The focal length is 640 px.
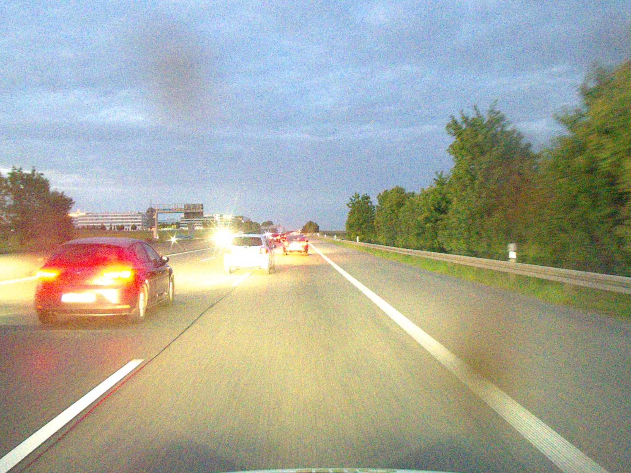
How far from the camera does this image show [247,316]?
1202 cm

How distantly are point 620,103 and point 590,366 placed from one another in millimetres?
11757

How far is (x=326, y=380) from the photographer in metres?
6.74

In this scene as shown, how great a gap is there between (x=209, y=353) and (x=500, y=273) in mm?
15489

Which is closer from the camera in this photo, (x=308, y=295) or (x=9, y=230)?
(x=308, y=295)

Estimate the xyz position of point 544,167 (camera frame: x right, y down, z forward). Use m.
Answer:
(8.20, -2.35, 22.82)

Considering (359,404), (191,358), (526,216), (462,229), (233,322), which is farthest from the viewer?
(462,229)

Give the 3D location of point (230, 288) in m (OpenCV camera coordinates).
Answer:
(-2.46, 1.43, 18.37)

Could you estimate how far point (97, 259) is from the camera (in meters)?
8.96

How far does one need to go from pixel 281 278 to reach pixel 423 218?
22.9m

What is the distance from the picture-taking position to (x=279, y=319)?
11632mm

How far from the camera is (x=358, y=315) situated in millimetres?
12254

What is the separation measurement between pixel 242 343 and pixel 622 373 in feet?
16.0

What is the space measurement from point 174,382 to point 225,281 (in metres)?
14.4

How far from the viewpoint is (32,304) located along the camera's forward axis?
862 cm

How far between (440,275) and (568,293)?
10.1 m

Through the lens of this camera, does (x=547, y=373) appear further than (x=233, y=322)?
No

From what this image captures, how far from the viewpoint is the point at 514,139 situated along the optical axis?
103 feet

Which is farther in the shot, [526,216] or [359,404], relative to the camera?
[526,216]

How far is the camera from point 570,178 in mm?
21221

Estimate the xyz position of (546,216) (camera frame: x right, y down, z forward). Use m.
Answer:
(7.96, -0.67, 22.02)

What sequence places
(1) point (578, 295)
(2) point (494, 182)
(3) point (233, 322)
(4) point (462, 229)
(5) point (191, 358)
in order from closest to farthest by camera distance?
(5) point (191, 358)
(3) point (233, 322)
(1) point (578, 295)
(2) point (494, 182)
(4) point (462, 229)

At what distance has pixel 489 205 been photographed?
3116 centimetres
